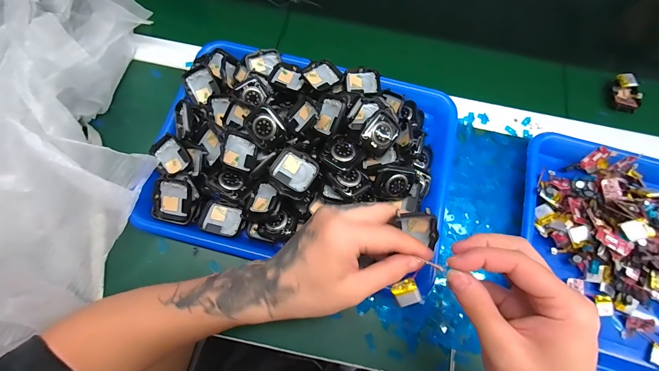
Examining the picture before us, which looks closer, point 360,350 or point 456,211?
point 360,350

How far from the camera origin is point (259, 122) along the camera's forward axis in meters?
0.30

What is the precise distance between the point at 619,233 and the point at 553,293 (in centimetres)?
19.8

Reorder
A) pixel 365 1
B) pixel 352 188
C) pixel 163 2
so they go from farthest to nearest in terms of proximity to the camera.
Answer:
pixel 365 1
pixel 163 2
pixel 352 188

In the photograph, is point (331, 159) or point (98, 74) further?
point (98, 74)

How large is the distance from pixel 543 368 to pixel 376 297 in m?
0.16

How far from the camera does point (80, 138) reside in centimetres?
28.3

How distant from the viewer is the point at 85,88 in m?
0.33

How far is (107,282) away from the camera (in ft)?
1.02

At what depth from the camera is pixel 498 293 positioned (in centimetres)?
23.9

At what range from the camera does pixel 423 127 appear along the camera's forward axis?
37.0 centimetres

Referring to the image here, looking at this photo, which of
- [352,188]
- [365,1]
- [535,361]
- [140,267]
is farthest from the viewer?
[365,1]

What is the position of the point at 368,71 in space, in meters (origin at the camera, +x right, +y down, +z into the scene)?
(0.048, -0.139, 0.354)

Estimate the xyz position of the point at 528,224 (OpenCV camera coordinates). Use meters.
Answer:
(0.217, 0.042, 0.315)

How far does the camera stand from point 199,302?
0.22m

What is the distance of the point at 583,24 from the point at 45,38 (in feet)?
4.10

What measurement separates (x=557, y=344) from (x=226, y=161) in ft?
0.99

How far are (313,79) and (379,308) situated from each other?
26.9cm

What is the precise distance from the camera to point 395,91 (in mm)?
361

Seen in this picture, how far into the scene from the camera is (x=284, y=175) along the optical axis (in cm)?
28.9

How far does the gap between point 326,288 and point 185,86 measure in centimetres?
28.8

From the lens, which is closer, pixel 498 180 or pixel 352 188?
pixel 352 188

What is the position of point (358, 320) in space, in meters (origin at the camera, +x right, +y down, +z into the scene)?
(0.031, 0.144, 0.307)
